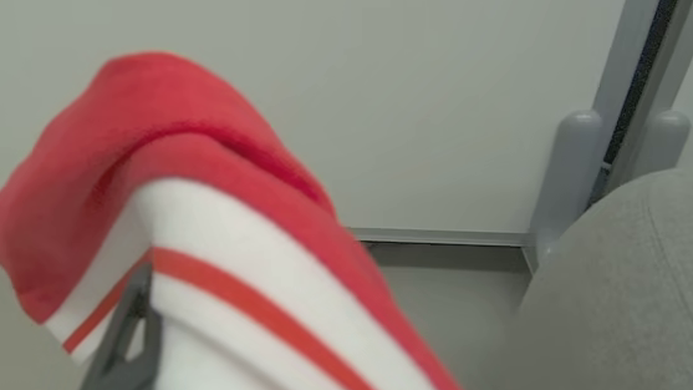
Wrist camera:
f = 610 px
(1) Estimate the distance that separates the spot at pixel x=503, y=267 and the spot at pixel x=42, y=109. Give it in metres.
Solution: I get 0.619 m.
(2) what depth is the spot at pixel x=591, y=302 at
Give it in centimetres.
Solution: It's about 39.2 cm away.
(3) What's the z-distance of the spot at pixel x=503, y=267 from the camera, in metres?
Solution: That's 0.859 m.
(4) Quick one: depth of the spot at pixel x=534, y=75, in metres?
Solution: Depth: 0.673 m.
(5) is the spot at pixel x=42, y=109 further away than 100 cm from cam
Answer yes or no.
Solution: no
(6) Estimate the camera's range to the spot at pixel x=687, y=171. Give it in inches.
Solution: I'd say 17.5 in.
